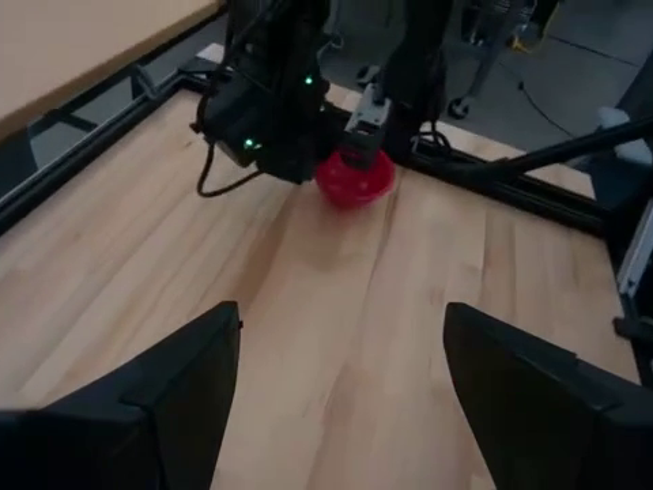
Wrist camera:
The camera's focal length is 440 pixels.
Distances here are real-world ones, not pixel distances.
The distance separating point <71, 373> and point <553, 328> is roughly 21.0 inches.
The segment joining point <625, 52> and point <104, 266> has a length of 194.1 inches.
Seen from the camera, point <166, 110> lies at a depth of 26.6 inches.
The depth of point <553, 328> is 21.7 inches.
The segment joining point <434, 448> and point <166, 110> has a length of 23.3 inches.
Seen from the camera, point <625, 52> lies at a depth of 158.7 inches.
